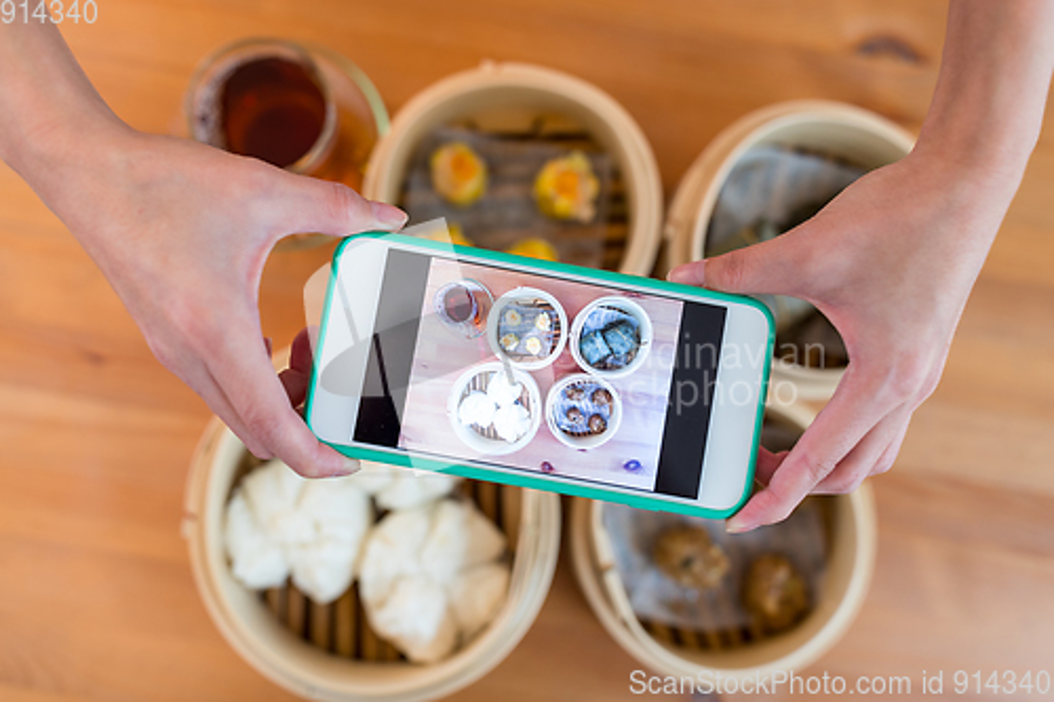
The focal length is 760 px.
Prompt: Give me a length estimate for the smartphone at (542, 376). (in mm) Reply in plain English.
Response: In real life, the smartphone at (542, 376) is about 162 mm long.

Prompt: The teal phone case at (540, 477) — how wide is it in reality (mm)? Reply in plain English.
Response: The teal phone case at (540, 477) is approximately 81 mm in width.

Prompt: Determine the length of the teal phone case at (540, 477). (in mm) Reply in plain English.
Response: The estimate for the length of the teal phone case at (540, 477) is 161 mm.

